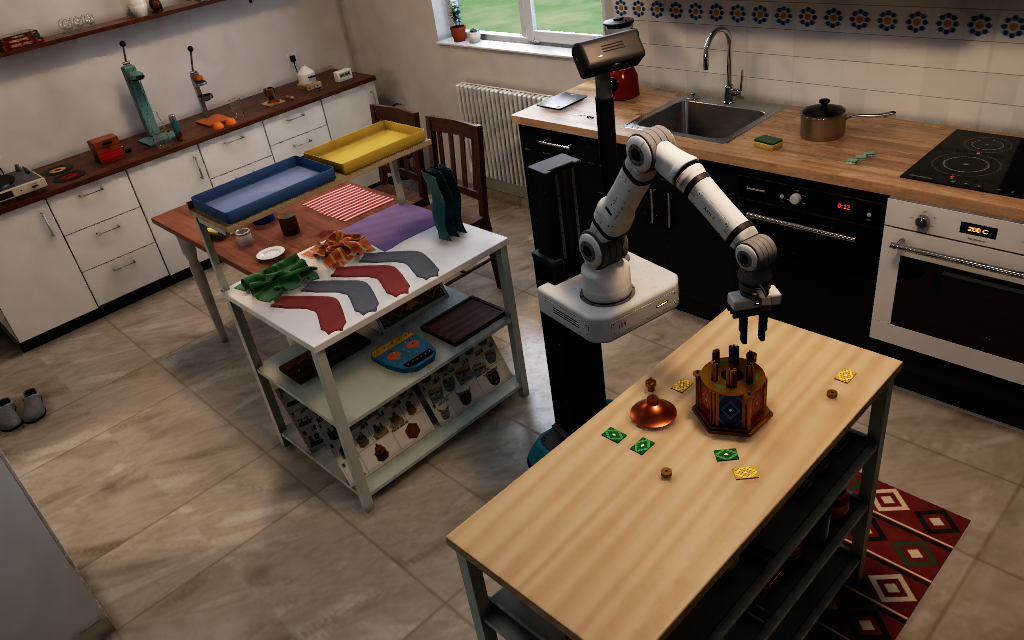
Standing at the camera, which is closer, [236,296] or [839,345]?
[839,345]

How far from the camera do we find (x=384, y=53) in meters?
5.46

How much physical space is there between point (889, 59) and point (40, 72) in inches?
173.17

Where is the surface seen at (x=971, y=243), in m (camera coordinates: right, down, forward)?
(1.530, -0.255, 2.581)

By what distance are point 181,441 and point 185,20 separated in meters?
2.85

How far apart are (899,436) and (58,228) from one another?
426.0cm

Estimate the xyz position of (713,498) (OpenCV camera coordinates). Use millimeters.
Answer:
(435, 385, 1672)

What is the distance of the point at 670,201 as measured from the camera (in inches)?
136.01

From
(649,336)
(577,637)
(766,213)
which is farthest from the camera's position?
(649,336)

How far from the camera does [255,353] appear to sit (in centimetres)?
310.6

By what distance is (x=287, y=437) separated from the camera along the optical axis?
10.758ft

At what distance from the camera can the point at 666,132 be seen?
184.9cm

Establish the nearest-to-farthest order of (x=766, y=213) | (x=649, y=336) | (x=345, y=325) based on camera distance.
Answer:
(x=345, y=325)
(x=766, y=213)
(x=649, y=336)

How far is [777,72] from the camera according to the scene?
3.43 m

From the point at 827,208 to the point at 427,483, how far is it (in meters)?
1.85

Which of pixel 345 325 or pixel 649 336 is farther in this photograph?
pixel 649 336

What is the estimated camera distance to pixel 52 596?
246.2 cm

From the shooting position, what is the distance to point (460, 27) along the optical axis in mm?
4818

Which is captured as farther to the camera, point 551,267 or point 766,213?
point 766,213

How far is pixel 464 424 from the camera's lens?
3194mm

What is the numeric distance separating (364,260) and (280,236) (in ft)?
2.00

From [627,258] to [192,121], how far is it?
11.889 ft

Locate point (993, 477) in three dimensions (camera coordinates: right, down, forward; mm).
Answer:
(1671, 547, 2691)
